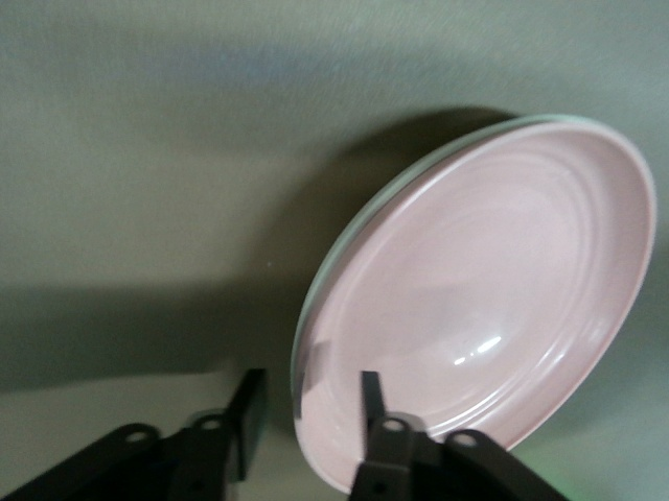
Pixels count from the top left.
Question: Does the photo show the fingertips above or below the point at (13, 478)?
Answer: In the photo, the fingertips are above the point at (13, 478).

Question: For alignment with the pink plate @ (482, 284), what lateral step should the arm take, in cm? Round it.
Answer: Approximately 8cm right.

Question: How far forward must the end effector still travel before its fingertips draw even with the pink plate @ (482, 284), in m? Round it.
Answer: It's 0.03m.

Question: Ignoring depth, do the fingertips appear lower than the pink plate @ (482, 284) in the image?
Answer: Yes.

